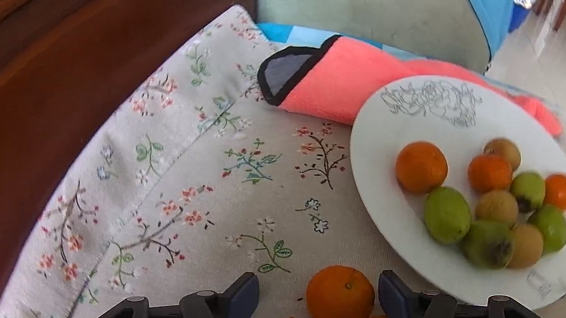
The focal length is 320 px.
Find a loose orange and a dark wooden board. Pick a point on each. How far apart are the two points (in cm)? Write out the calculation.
Loose orange: pixel (340, 296), depth ≈ 14.2 cm
Dark wooden board: pixel (64, 56), depth ≈ 13.4 cm
Gap in the image plane ≈ 21.4 cm
Depth gap = 14.2 − 13.4 = 0.8 cm
Straight-line distance = √(gap in the image plane² + depth gap²) = √(21.4² + 0.8²) = 21.4 cm
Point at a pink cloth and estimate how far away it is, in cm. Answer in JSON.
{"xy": [342, 86], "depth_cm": 23.3}
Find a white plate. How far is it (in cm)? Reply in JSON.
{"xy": [407, 116], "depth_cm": 23.2}
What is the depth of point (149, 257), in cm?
17.0
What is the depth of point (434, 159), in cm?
18.4
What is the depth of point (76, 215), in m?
0.154
